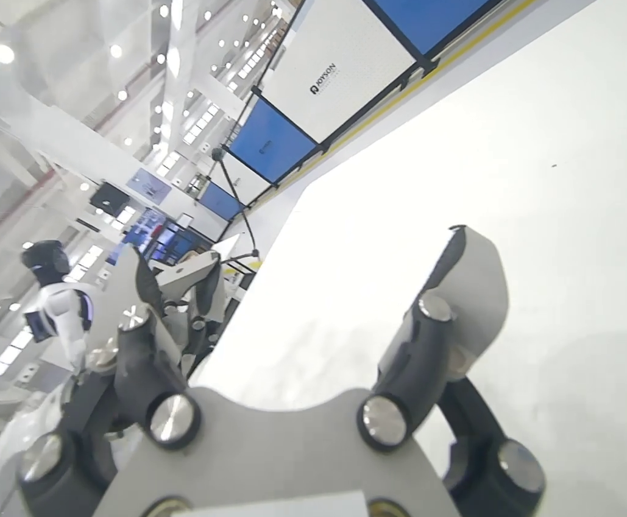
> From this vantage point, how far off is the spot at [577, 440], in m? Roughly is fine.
The camera is 0.14 meters from the spot at [577, 440].
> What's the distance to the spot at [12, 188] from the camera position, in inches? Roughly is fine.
That's 150 inches.
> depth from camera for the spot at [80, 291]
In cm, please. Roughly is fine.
Somewhere near 124 centimeters.
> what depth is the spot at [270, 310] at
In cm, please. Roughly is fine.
Roughly 49 centimeters from the viewpoint.
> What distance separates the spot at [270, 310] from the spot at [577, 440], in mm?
That's roughly 404 millimeters.
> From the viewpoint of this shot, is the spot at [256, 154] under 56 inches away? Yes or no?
No.
